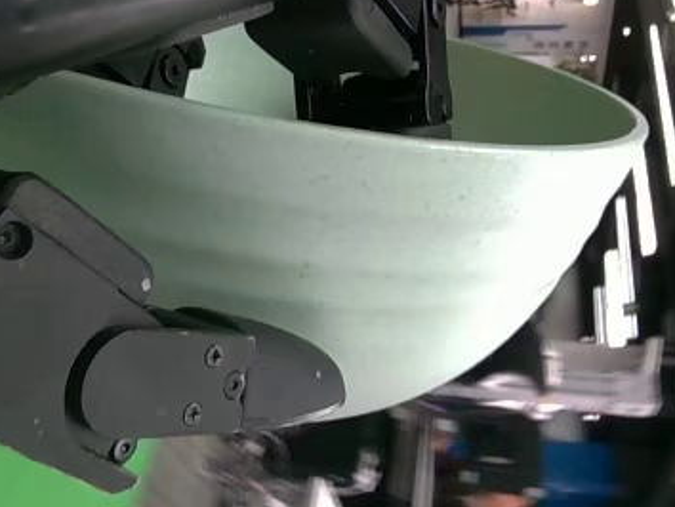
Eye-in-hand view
Operator: Let me know the depth of the bowl at (380, 243). In inches, please. Use a full sentence.
Robot: The camera's distance to the bowl at (380, 243) comes out to 5.1 inches.
Operator: Let me know the depth of the spot at (54, 233). In inches, please. Use a full sentence.
Robot: The camera's distance to the spot at (54, 233) comes out to 3.8 inches.
Operator: Let me know the depth of the spot at (412, 235). In inches, please. Use a full sentence.
Robot: The camera's distance to the spot at (412, 235) comes out to 5.1 inches.
Operator: Let me know the depth of the spot at (380, 307). In inches, please. Use a full sentence.
Robot: The camera's distance to the spot at (380, 307) comes out to 5.5 inches.
Operator: Let me know the depth of the spot at (653, 479). In inches, please. Use a full sentence.
Robot: The camera's distance to the spot at (653, 479) comes out to 230.7 inches.
Operator: Let me know the depth of the spot at (651, 479). In inches, please. Use a full sentence.
Robot: The camera's distance to the spot at (651, 479) comes out to 230.8 inches.
Operator: Range to the spot at (386, 241), in inches? Use a full sentence.
Robot: The picture puts the spot at (386, 241) at a depth of 5.1 inches.
